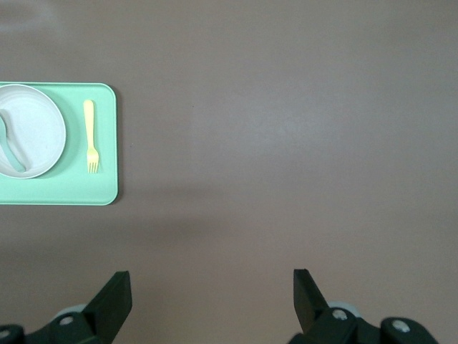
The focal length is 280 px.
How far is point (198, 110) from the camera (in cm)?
60.4
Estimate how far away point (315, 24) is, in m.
0.59
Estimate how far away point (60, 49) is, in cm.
59.2
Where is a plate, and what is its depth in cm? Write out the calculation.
Location: (39, 129)
Opposite edges: (33, 87), (33, 177)
Size in the image = 177 - 87 = 90 px
True size ≈ 19.4 cm
Depth = focal length * true size / size in the image = 280 * 19.4 / 90 = 60.4 cm
